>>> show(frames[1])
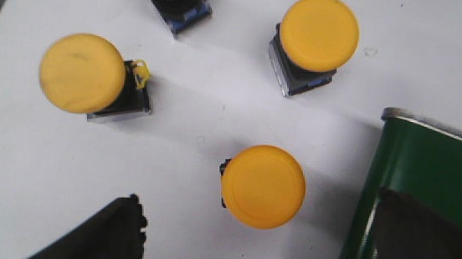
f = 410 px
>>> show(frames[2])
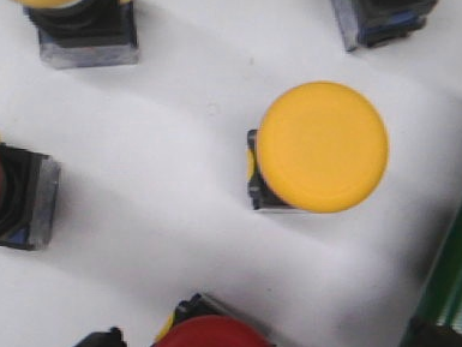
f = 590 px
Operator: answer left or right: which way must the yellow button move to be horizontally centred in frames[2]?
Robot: left
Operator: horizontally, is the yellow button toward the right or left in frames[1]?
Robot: right
